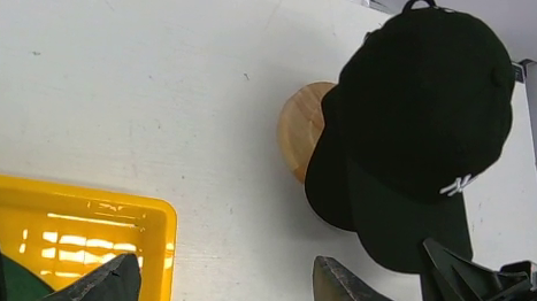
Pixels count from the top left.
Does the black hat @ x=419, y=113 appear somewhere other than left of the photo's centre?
yes

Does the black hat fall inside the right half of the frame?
yes

